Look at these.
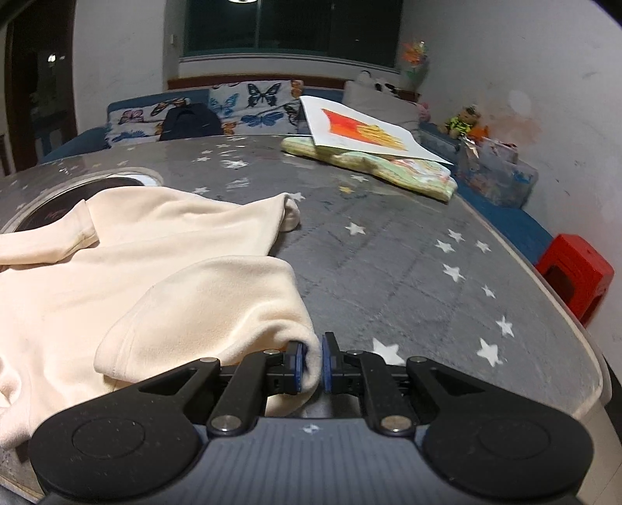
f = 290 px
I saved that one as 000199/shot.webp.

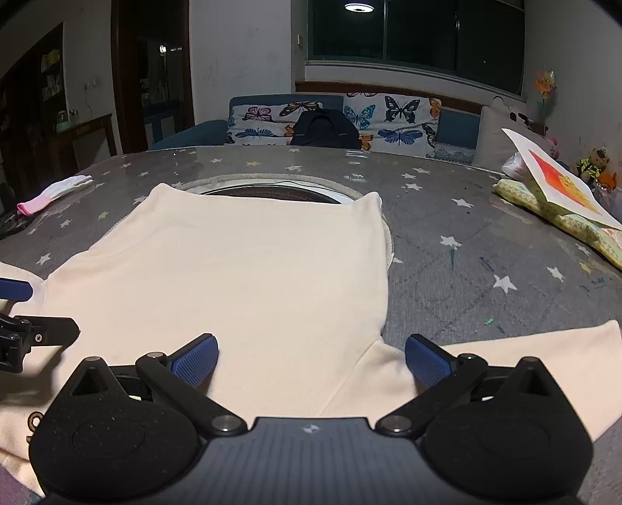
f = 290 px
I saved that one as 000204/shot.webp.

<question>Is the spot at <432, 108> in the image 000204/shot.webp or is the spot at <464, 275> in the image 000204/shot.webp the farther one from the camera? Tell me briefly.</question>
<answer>That would be the spot at <432, 108> in the image 000204/shot.webp.</answer>
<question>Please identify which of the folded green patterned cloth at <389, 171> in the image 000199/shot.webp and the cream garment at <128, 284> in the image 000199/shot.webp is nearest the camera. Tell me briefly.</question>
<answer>Closer: the cream garment</answer>
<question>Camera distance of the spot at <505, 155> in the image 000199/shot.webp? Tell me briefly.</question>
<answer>Depth: 1121 millimetres.</answer>
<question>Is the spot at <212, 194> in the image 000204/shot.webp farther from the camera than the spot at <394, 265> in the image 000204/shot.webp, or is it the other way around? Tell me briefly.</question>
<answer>That would be the spot at <212, 194> in the image 000204/shot.webp.</answer>
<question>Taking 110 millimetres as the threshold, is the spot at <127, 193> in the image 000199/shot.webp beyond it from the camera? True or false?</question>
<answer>True</answer>
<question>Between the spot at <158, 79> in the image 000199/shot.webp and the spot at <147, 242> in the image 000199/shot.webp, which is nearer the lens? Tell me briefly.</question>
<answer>The spot at <147, 242> in the image 000199/shot.webp.</answer>
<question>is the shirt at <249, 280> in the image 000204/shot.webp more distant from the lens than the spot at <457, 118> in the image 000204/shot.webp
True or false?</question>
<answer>False</answer>
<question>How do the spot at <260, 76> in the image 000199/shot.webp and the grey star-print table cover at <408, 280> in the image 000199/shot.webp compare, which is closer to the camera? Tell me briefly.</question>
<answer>The grey star-print table cover at <408, 280> in the image 000199/shot.webp.</answer>
